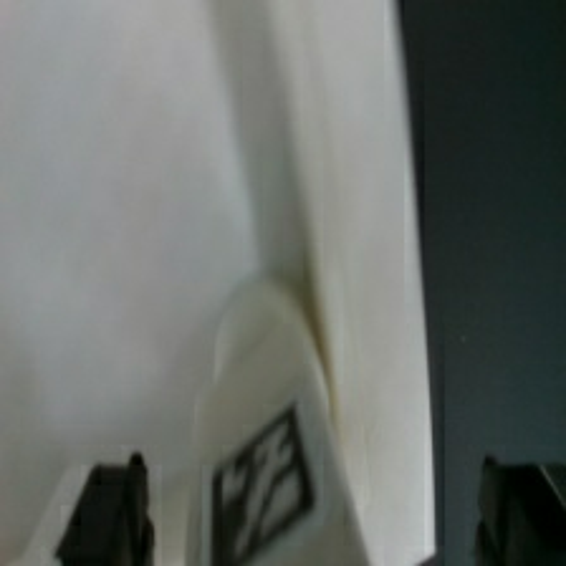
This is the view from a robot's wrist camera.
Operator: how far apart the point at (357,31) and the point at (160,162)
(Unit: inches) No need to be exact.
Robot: 2
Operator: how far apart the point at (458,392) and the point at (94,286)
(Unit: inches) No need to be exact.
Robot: 5
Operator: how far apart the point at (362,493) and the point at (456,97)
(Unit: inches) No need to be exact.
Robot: 3
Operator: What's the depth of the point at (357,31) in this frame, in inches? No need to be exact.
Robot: 4
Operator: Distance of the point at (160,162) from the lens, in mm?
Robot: 116
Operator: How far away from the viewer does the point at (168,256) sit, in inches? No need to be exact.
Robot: 5
